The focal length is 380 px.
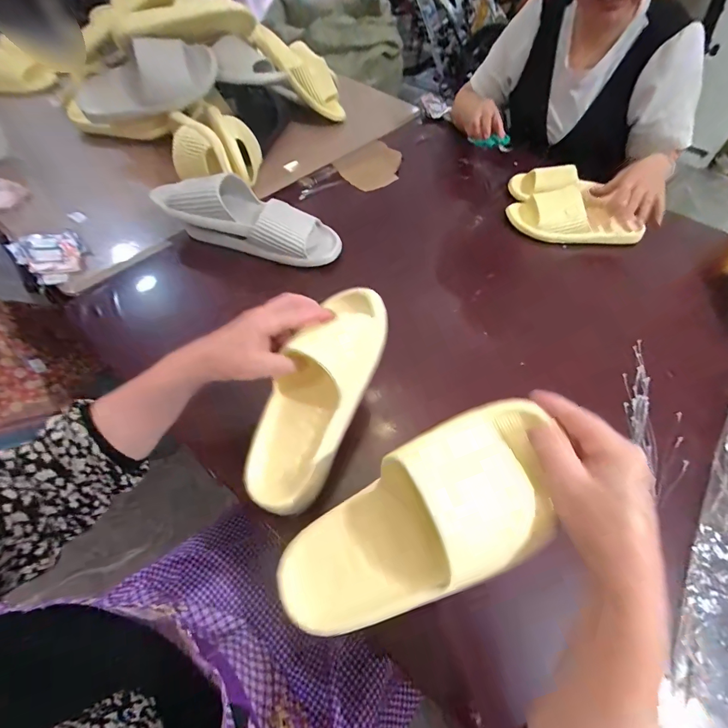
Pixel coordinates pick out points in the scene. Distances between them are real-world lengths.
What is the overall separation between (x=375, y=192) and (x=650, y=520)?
29.75 inches

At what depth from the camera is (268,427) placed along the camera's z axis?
0.409 metres

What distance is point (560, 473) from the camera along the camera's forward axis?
26.2 cm

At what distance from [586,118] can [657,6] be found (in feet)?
0.659

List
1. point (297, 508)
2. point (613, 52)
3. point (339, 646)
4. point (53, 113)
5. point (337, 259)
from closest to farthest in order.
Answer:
point (297, 508)
point (339, 646)
point (337, 259)
point (613, 52)
point (53, 113)

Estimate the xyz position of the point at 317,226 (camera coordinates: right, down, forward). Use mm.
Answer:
(-82, -240, 663)

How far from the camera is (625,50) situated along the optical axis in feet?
2.622

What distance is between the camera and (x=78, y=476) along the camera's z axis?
0.338 m

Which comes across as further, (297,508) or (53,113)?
(53,113)

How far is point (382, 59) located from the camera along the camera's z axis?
133.6cm

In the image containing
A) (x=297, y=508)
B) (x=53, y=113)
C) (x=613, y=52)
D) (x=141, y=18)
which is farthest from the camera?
(x=53, y=113)

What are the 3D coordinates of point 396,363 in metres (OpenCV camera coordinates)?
(0.064, -0.002, 0.750)

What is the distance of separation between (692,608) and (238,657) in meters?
0.484

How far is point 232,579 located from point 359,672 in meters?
0.208

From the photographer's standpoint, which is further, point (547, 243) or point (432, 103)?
point (432, 103)

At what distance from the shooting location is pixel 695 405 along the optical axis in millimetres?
519

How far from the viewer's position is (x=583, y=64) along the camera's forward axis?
2.722 feet

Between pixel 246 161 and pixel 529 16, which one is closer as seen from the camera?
pixel 246 161

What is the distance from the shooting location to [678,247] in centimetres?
70.1

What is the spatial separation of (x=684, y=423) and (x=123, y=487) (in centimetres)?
67.5

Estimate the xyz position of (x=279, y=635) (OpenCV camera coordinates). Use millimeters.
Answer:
(-111, 357, 498)

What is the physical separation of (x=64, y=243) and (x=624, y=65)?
114.6 cm

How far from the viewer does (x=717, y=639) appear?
364 mm
